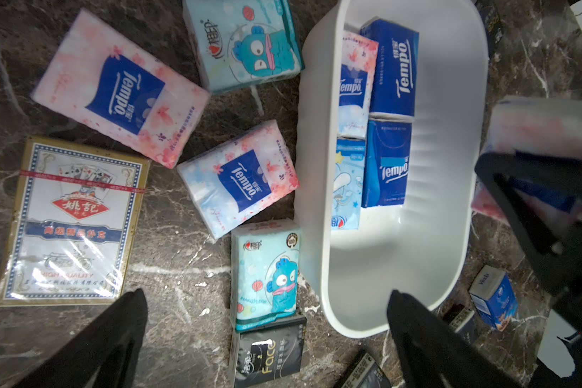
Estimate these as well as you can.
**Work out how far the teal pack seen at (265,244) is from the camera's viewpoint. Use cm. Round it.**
18 centimetres

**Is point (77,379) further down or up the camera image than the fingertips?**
down

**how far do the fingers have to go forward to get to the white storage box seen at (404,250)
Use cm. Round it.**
13 centimetres

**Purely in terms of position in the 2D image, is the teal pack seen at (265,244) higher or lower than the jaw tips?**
higher

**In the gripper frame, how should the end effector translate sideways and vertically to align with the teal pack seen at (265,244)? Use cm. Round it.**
1 centimetre left, then 4 centimetres down

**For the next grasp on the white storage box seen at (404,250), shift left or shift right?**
right

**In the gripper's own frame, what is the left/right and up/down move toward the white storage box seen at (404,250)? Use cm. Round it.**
14 centimetres right, then 10 centimetres down

